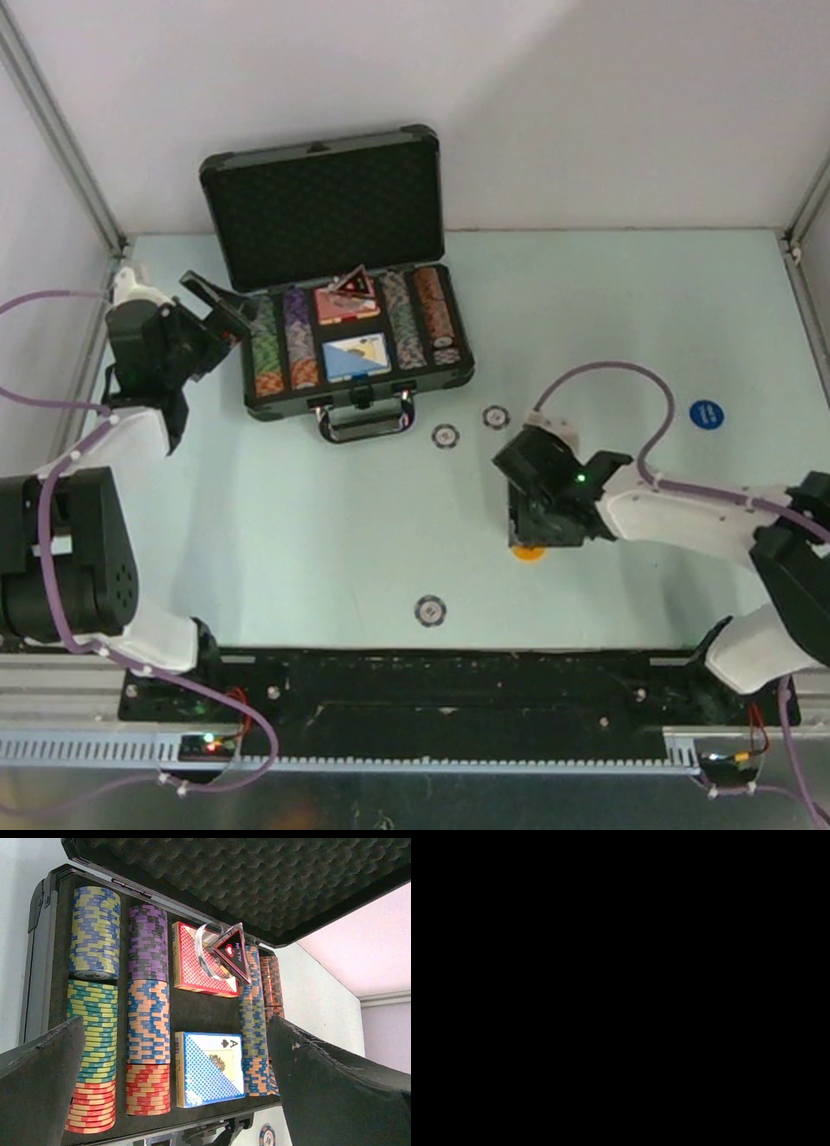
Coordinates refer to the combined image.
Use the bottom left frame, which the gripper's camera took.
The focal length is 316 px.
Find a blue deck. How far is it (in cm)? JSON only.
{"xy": [209, 1067], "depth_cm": 29.4}
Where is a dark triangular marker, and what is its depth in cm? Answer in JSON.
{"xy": [233, 951], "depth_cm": 33.4}
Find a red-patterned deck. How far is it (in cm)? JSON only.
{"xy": [188, 965], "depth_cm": 30.3}
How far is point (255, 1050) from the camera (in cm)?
35.0
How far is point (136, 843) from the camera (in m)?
0.26
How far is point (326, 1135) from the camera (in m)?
0.09
